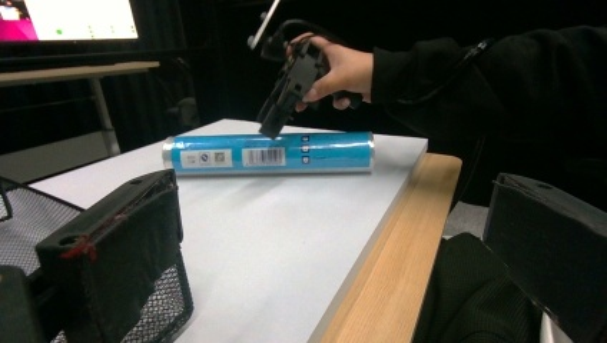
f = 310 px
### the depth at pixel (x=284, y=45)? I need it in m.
0.394 m

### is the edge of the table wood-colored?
Yes, the edge is a light wood color.

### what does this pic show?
A hand holding a black device over a blue cylindrical package lying on a white table, seen from between two black gripper jaws.

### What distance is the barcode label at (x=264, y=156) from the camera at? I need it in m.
0.441 m

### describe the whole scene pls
A white table with a light wood edge has a blue tube-shaped package lying on it, and a person in a dark sleeve reaches in from the right holding a black device. Black gripper jaws frame the view at the left and right, with black mesh behind the left one. The background is dark, with part of a lit screen at the upper left.

